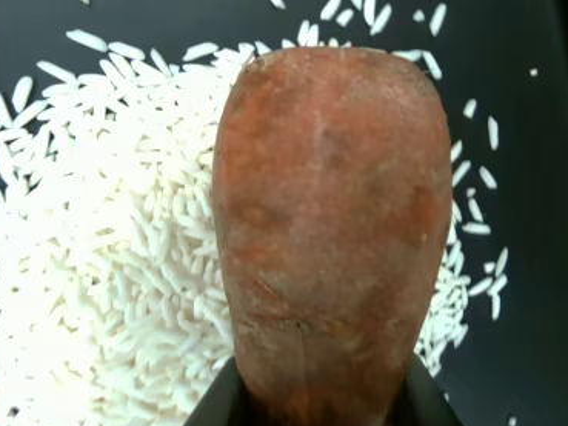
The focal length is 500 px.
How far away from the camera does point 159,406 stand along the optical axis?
0.114 m

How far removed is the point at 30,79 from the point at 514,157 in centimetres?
10.3

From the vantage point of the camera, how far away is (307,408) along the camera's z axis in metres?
0.069

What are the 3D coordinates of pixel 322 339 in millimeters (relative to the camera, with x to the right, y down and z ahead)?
(5, 16, 65)

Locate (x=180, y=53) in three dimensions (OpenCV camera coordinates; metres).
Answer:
(-0.020, -0.031, 0.097)

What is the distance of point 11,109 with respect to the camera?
96mm

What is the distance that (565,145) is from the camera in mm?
115

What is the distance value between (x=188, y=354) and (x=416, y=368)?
0.051 meters

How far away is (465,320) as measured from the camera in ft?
0.402

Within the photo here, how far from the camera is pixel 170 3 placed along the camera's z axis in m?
0.095

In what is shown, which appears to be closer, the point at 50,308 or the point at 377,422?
the point at 377,422

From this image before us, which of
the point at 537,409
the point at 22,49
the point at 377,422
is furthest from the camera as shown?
the point at 537,409

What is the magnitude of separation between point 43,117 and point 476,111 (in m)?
0.089

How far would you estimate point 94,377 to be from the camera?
110 millimetres

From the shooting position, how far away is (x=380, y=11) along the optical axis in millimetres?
101

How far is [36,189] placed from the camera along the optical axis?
10.0 centimetres

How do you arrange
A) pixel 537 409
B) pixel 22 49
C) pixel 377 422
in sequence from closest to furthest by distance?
pixel 377 422, pixel 22 49, pixel 537 409

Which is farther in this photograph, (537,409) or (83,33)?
(537,409)

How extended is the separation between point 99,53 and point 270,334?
0.063 metres

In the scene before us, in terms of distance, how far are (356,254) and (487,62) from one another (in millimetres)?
70

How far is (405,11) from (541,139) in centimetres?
4.5

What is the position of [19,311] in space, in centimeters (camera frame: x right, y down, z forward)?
(-5.3, 2.0, 10.5)

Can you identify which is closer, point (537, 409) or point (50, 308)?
point (50, 308)
